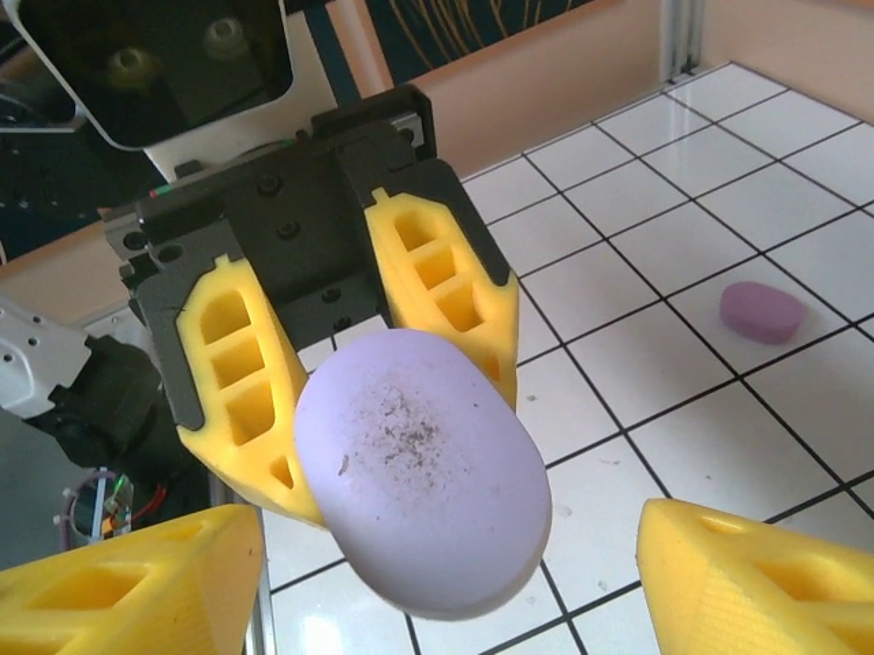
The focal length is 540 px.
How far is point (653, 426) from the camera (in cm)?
41.0
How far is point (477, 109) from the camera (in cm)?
71.7
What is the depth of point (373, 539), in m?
0.089
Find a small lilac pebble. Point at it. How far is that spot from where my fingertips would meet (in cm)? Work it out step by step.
Where the fingertips would meet: pixel (448, 532), depth: about 9.3 cm
Small lilac pebble: pixel (759, 313), depth: about 42.1 cm
Forward = object depth - fingertip depth = 42.1 - 9.3 = 32.8 cm
Right of the fingertips: about 25.3 cm
Down from the fingertips: about -5.0 cm
Straight-line distance = sqrt(forward^2 + right^2 + down^2) = sqrt(32.8^2 + 25.3^2 + (-5.0)^2) = 41.7 cm
